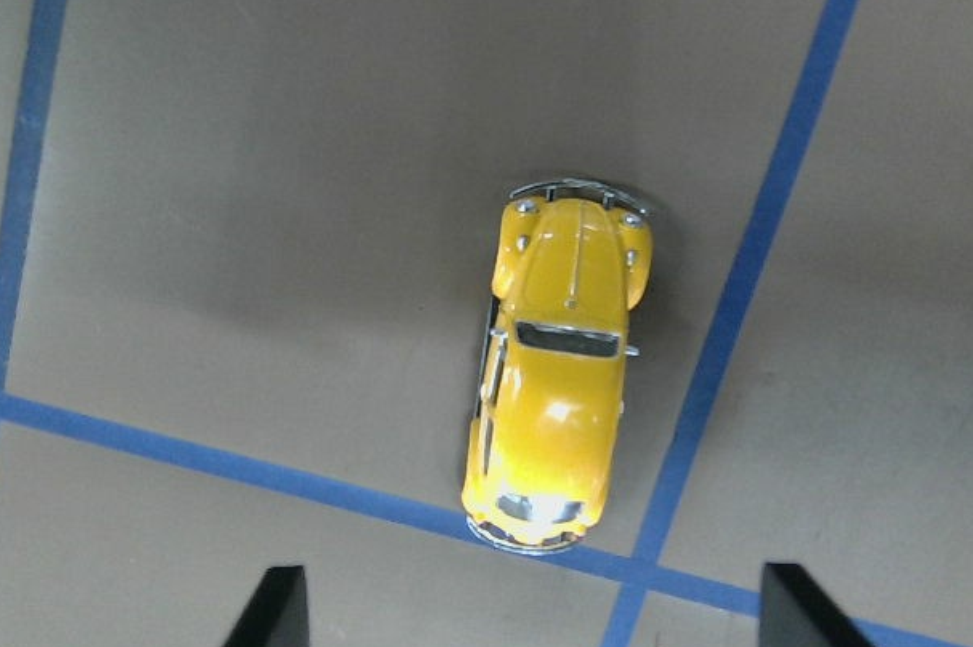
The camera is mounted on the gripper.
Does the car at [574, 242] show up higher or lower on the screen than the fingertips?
Higher.
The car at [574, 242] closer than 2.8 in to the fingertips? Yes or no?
No.
